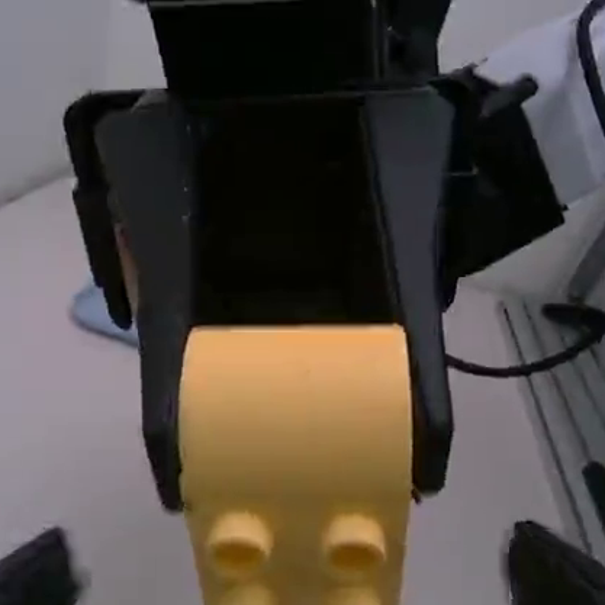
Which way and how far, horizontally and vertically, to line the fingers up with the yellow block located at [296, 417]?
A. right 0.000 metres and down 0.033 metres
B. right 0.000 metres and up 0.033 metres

B

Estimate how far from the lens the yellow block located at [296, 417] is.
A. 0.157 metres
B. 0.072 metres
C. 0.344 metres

B

